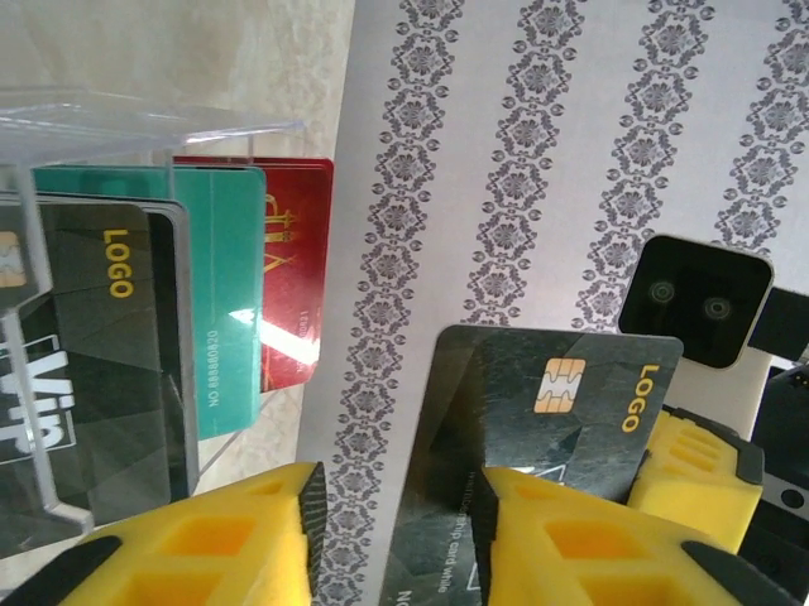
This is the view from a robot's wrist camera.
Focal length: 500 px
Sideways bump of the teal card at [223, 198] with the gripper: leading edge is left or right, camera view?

left

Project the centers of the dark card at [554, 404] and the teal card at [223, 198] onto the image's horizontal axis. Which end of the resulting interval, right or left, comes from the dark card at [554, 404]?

right

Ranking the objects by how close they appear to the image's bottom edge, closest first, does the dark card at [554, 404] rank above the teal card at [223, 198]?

yes

